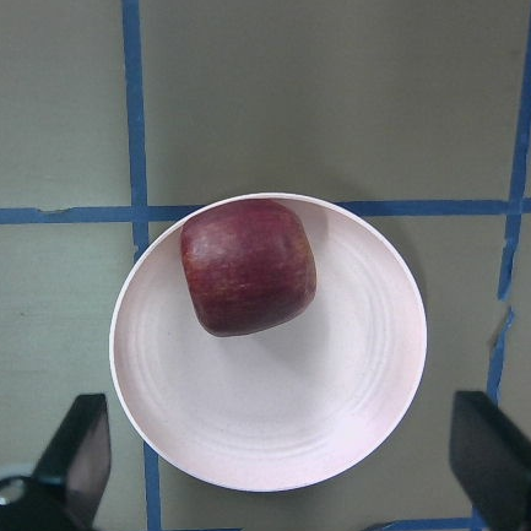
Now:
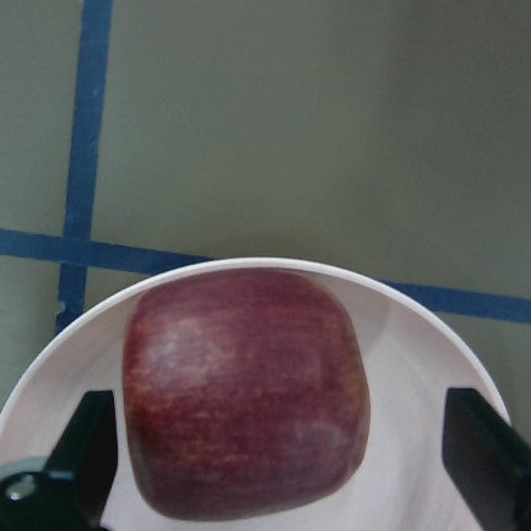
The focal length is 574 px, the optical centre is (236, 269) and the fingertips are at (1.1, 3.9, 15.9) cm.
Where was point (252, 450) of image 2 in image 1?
[252, 280]
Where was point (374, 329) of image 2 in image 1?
[321, 229]
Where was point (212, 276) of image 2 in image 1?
[221, 205]
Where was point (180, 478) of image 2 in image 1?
[218, 301]
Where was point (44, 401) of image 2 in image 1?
[135, 303]
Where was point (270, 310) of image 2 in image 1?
[251, 213]
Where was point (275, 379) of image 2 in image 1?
[257, 244]
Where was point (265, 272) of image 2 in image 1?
[248, 199]
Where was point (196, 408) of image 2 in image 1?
[221, 263]
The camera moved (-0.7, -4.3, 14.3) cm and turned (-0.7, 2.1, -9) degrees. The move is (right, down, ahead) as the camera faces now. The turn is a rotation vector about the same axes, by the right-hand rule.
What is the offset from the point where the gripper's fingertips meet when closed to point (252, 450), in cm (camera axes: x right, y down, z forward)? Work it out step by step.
Match in image 1: (252, 280)
Lens distortion: small
With the camera's turn undone = (252, 280) rotated by (0.7, -2.1, 9) degrees = (230, 274)
Disparity in y = 274 - 450 = -176 px
Pixels from centre = 274 - 269 = 5 px
Depth = (focal length * move down - pixels from centre * move ahead) / disparity = (574 * (-4.3) - 5 * 14.3) / (-176) = (-2468.2 - 71.5) / (-176) = -2539.7 / (-176) = 14.4 cm
Right of the camera = (x - centre x) * depth / focal length = (252 - 236) * 14.4 / 574 = 0.4 cm
Down from the camera = (y - centre y) * depth / focal length = (450 - 269) * 14.4 / 574 = 4.5 cm
Offset = (right, down, depth) - fingertips = (0.4, 4.5, 14.4) - (1.1, 3.9, 15.9) = (-0.7, 0.6, -1.5) cm
If I closed now, would that point be between the fingertips? yes
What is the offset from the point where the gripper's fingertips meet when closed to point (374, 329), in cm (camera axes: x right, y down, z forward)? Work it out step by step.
Match in image 1: (321, 229)
Lens distortion: small
With the camera's turn undone = (321, 229) rotated by (0.7, -2.1, 9) degrees = (305, 234)
Disparity in y = 234 - 329 = -95 px
Pixels from centre = 234 - 269 = -35 px
Depth = (focal length * move down - pixels from centre * move ahead) / disparity = (574 * (-4.3) - (-35) * 14.3) / (-95) = (-2468.2 - (-500.5)) / (-95) = -1967.7 / (-95) = 20.7 cm
Right of the camera = (x - centre x) * depth / focal length = (374 - 236) * 20.7 / 574 = 5.0 cm
Down from the camera = (y - centre y) * depth / focal length = (329 - 269) * 20.7 / 574 = 2.2 cm
Offset = (right, down, depth) - fingertips = (5.0, 2.2, 20.7) - (1.1, 3.9, 15.9) = (3.9, -1.7, 4.8) cm
If I closed now, would that point be between the fingertips? no
